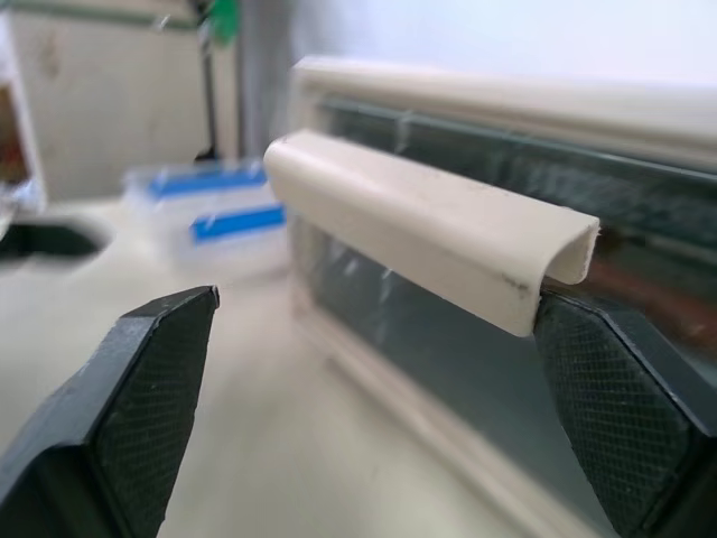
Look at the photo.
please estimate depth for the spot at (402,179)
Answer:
12.5 centimeters.
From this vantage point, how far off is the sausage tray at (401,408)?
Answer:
Not in frame.
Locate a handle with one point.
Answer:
(426,231)
